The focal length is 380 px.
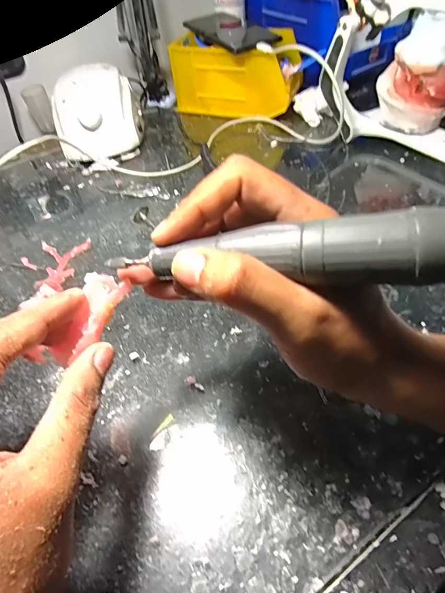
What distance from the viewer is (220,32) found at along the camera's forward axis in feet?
1.998

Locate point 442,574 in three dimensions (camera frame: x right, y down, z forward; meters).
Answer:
(0.112, 0.141, 0.191)

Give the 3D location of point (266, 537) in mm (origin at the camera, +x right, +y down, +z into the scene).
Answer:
(24, 132, 206)

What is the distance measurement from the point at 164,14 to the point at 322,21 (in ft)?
0.772

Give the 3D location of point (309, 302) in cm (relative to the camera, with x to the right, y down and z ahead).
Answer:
(3.4, 0.2, 14.7)

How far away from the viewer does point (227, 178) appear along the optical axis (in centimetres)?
16.2

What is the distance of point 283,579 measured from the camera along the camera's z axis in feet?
0.633

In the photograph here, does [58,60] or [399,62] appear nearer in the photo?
[399,62]

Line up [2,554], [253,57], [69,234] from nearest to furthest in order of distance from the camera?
[2,554] → [69,234] → [253,57]

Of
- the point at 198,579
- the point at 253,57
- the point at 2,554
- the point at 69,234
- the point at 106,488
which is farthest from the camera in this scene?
the point at 253,57

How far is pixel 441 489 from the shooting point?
0.710 ft

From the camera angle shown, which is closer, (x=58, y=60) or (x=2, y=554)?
(x=2, y=554)

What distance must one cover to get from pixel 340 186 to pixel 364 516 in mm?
329

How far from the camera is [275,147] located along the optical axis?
1.585 feet

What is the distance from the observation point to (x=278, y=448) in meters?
0.236

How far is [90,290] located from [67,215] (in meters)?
0.266

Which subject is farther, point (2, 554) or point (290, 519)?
point (290, 519)

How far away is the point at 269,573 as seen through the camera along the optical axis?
19.5 cm

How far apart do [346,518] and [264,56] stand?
499 mm

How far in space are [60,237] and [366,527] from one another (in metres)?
0.363

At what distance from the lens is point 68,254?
0.368 metres

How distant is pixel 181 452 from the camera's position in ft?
0.787

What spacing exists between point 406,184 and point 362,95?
207 millimetres
